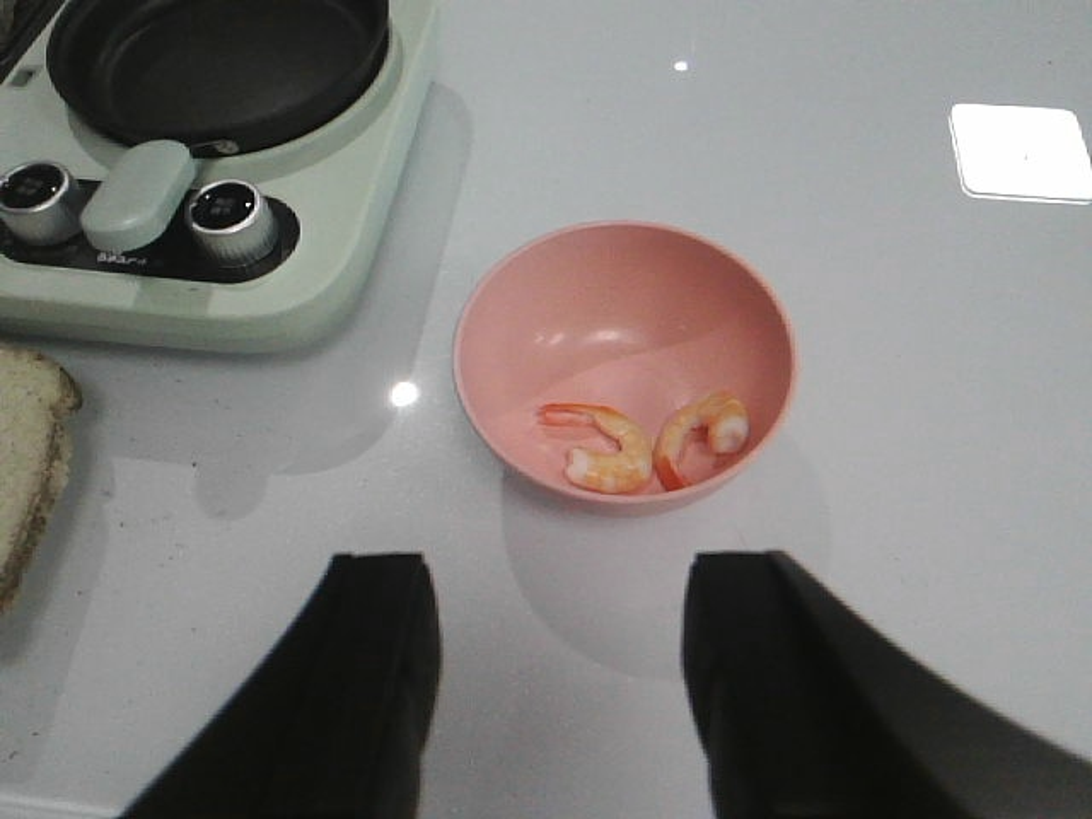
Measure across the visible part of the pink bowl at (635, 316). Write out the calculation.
Actual size ~ 13.1 cm
Opposite edges: (454, 364), (794, 364)
Size in pixels = 794 - 454 = 340 px
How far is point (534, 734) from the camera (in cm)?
30.4
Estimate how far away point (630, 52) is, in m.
0.512
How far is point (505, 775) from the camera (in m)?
0.297
